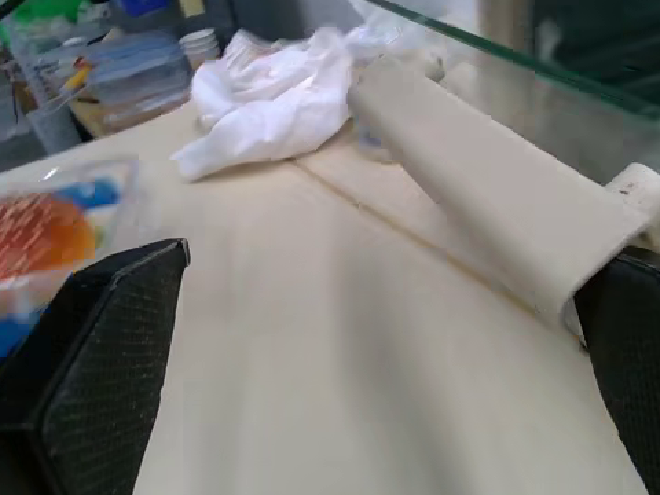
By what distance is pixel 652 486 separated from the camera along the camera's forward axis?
0.07 metres

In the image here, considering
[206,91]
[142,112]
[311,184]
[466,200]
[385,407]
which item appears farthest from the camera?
[142,112]

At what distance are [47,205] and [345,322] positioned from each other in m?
0.17

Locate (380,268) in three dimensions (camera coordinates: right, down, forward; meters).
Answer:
(0.029, 0.012, 0.314)

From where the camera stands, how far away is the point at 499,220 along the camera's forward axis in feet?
0.31

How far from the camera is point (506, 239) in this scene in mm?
92

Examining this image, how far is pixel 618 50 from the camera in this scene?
0.27 meters

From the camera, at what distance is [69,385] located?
0.06 meters

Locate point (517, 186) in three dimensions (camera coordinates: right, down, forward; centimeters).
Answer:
(3.3, -1.1, 9.5)

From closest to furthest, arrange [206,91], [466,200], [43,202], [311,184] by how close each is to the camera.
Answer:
[466,200] < [43,202] < [311,184] < [206,91]

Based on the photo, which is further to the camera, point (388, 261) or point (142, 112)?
point (142, 112)

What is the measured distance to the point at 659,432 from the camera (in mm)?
71

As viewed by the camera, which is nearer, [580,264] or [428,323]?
[580,264]

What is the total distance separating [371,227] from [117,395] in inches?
11.32

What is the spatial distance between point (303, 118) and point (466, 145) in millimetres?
353

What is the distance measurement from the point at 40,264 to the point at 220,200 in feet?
0.56

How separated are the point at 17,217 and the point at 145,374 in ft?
0.81

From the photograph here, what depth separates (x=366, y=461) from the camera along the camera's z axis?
0.709ft

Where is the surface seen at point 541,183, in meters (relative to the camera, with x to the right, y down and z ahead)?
(0.037, -0.011, 0.093)

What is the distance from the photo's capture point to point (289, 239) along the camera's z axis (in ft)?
1.18

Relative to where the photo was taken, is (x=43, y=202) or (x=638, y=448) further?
(x=43, y=202)

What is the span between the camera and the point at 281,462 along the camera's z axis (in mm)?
223

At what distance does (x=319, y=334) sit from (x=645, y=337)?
21.5cm
